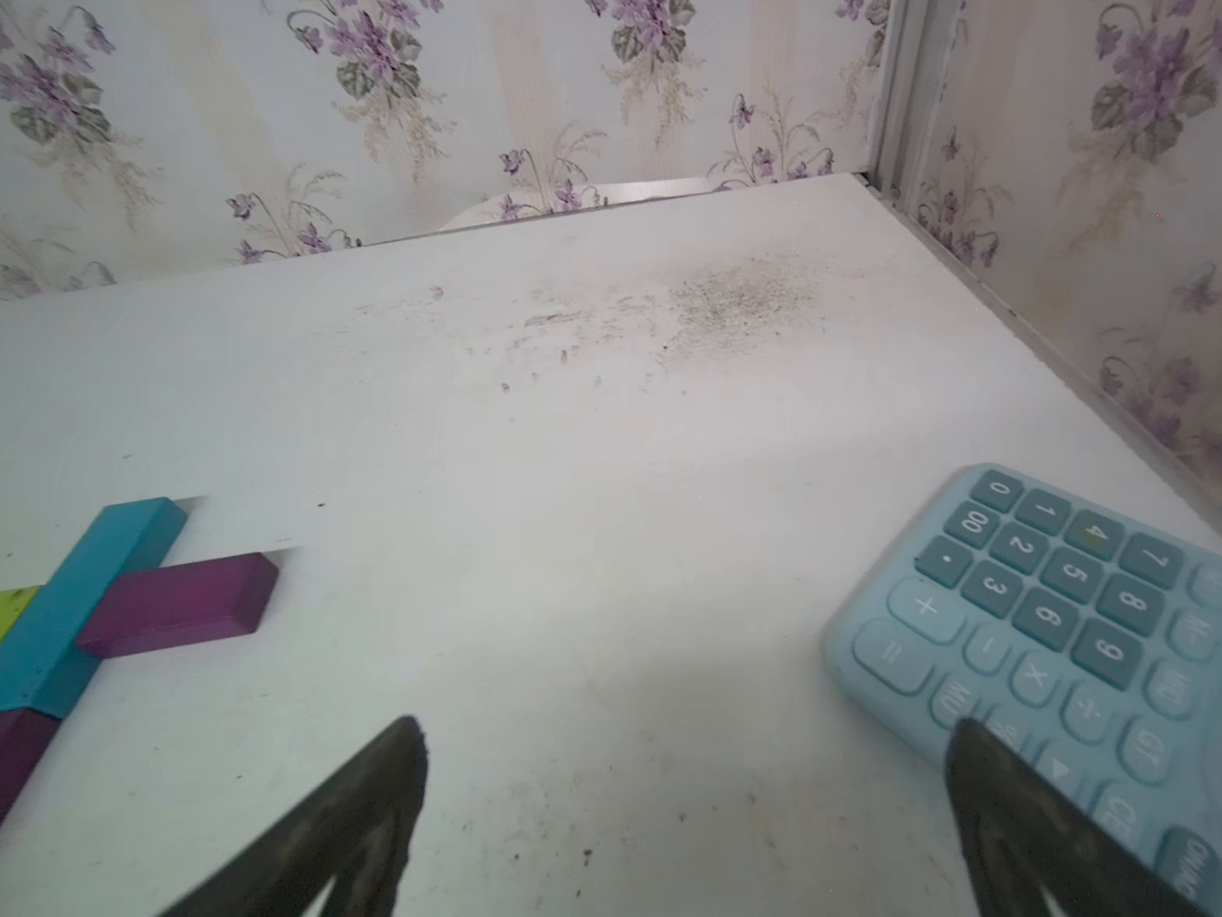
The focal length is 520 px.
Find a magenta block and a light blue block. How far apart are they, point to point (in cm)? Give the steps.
Magenta block: pixel (192, 602), depth ~ 20.6 cm
Light blue block: pixel (63, 605), depth ~ 21.1 cm
Offset across the image ~ 5.7 cm
Depth offset = 21.1 - 20.6 = 0.5 cm
Distance = sqrt(offset across the image**2 + depth offset**2) = sqrt(5.7**2 + 0.5**2) = 5.7 cm
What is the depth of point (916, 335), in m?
0.308
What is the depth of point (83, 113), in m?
0.407
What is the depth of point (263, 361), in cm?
34.3
